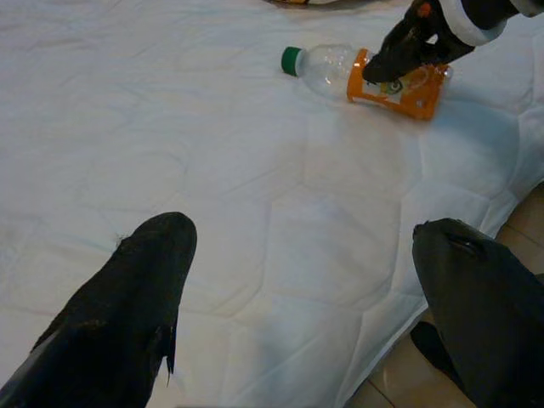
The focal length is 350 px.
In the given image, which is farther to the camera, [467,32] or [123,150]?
[123,150]

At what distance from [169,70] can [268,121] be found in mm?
170

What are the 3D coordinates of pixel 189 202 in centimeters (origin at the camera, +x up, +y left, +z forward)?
(0.4, 8.6, 35.1)

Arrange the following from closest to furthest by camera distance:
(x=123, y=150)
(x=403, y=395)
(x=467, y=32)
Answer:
(x=467, y=32), (x=123, y=150), (x=403, y=395)

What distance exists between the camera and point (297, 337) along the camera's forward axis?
289 mm

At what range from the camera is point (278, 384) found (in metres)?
0.278

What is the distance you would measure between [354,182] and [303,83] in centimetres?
14.3

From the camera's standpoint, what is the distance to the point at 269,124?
0.386m

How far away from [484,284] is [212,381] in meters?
0.249

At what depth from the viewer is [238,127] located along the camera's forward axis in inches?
15.40

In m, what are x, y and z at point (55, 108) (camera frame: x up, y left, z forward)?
(0.128, 0.284, 0.454)

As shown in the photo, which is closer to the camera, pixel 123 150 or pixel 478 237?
pixel 478 237

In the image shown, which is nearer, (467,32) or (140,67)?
(467,32)

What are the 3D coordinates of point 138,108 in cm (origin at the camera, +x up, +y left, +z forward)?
(12.1, 16.8, 43.2)

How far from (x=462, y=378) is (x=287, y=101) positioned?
1.176 feet

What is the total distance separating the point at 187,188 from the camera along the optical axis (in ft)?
1.183

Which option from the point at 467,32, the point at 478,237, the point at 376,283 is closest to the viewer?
the point at 478,237

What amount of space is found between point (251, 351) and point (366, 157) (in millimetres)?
210

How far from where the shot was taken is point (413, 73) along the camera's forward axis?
33.6cm

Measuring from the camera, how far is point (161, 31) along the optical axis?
0.509 metres

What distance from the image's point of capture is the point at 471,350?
0.243 ft

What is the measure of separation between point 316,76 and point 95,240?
29.3 cm

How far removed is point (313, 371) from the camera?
0.939ft
